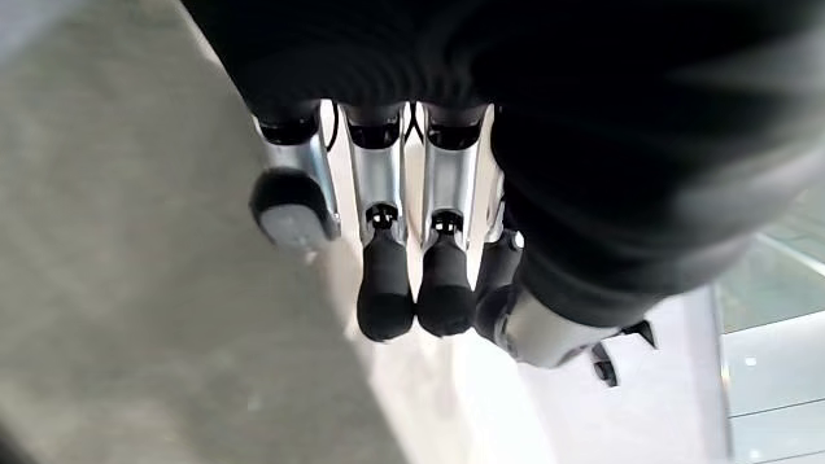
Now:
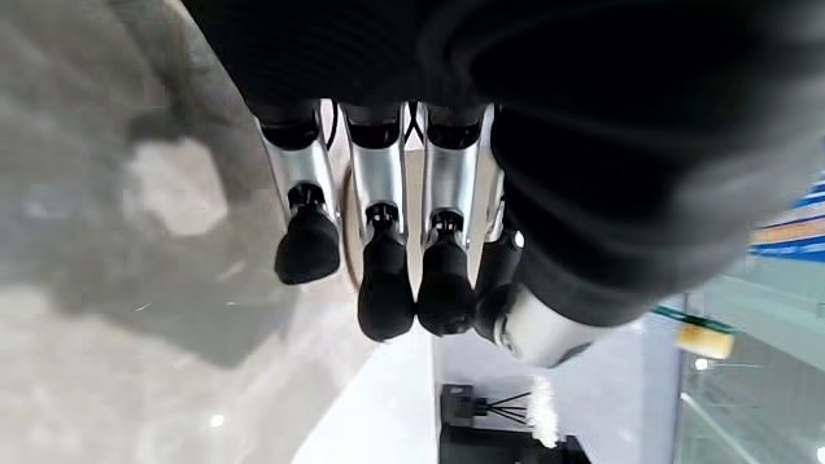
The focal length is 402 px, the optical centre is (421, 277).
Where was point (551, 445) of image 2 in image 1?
hidden
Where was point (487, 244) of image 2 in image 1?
on the gripper
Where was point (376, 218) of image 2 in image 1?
on the gripper
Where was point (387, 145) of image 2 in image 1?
on the gripper
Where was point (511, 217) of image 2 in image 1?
on the gripper
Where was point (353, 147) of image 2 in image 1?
on the gripper
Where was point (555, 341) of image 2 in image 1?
on the gripper
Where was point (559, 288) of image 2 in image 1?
on the gripper
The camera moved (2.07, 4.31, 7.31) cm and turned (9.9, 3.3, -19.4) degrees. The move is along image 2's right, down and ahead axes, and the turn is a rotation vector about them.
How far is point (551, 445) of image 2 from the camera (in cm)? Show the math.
Match in image 1: hidden, so can't triangulate
Depth ≈ 51.2 cm
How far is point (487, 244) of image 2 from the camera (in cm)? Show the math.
Match in image 1: it moves with the camera, so can't triangulate
Depth ≈ 14.0 cm
